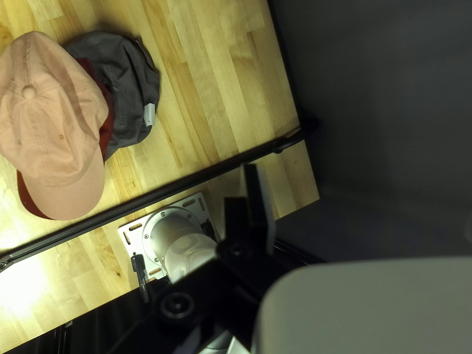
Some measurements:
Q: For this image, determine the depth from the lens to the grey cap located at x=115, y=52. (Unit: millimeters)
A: ~614 mm.
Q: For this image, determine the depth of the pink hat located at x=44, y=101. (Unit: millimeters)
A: ~520 mm.
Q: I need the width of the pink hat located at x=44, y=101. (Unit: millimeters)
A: ~164 mm.
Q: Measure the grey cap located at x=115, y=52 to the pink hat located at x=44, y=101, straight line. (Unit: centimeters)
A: ~15.8 cm.
